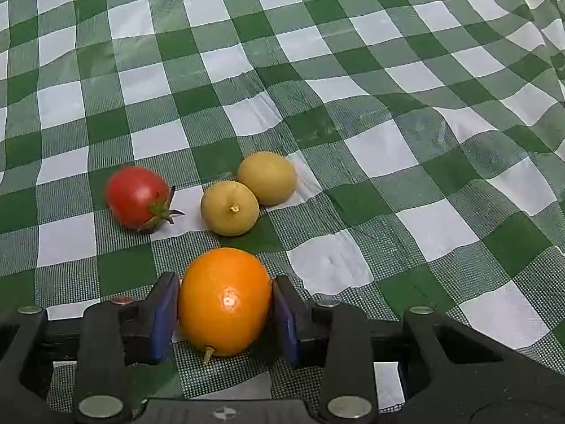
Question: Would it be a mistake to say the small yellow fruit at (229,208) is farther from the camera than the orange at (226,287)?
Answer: no

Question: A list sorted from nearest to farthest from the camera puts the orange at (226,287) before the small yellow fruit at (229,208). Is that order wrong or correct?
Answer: correct

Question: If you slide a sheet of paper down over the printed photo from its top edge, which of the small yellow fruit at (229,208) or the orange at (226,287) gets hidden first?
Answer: the small yellow fruit

